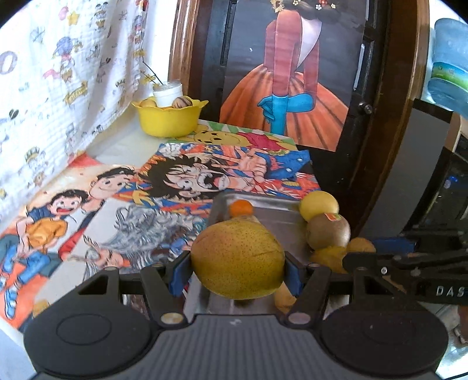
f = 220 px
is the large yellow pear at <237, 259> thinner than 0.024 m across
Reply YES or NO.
NO
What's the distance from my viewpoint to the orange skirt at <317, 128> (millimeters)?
The orange skirt at <317, 128> sits about 942 mm away.
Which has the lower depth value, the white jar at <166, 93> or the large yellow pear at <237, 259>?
The large yellow pear.
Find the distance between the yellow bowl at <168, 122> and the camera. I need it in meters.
Around 0.513 m.
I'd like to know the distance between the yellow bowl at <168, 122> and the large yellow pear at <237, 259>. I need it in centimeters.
Around 49.8 cm, point to point.
